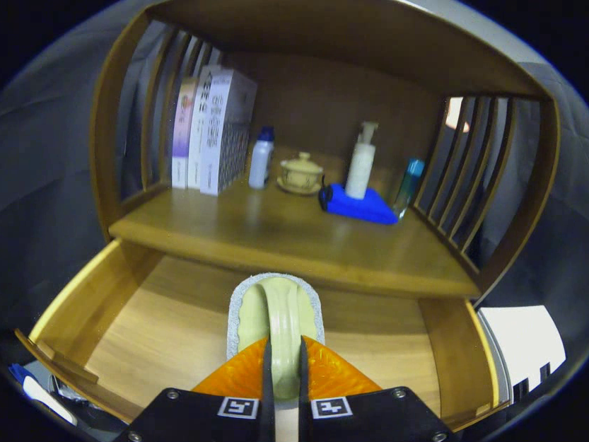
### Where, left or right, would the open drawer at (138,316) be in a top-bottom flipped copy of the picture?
left

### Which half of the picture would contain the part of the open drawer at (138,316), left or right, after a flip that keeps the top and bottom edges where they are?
right

